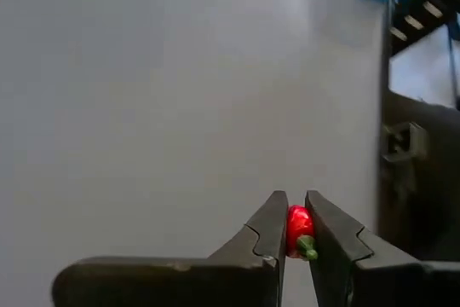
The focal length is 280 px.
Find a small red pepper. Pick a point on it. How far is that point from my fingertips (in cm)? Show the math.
Where the fingertips would meet: at (287, 204), depth ≈ 11.0 cm
Small red pepper: at (297, 230), depth ≈ 8.5 cm
Ahead = object depth − fingertip depth = 8.5 − 11.0 = -2.5 cm
Right of the fingertips ≈ 0.1 cm
Down from the fingertips ≈ 0.4 cm
Distance = √(ahead² + right² + down²) = √((-2.5)² + 0.1² + 0.4²) = 2.5 cm
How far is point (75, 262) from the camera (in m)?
0.22
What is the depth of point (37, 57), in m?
0.22
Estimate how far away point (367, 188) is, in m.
0.36
